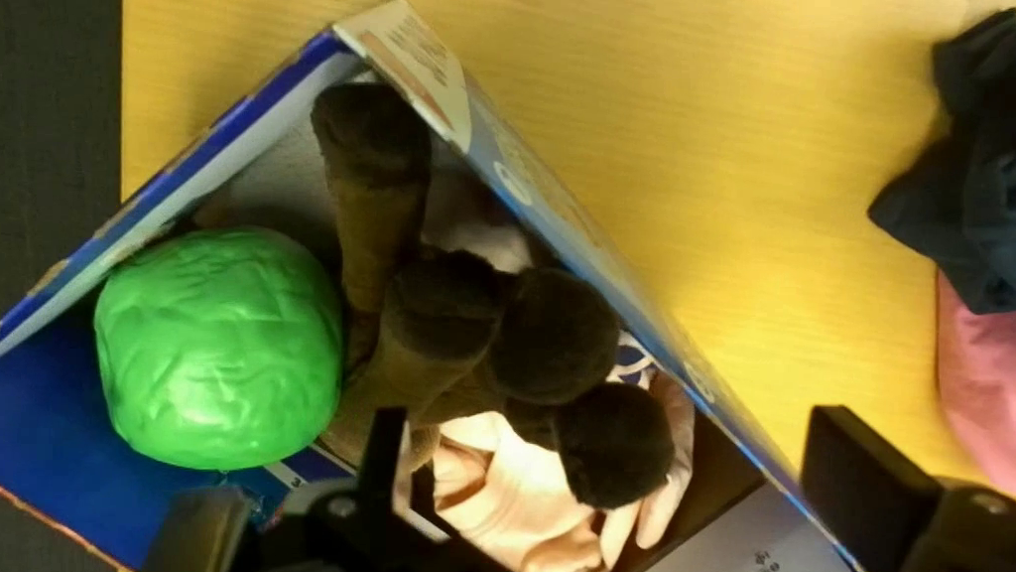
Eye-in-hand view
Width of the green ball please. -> 6.8 cm
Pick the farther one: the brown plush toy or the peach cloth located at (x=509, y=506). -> the peach cloth
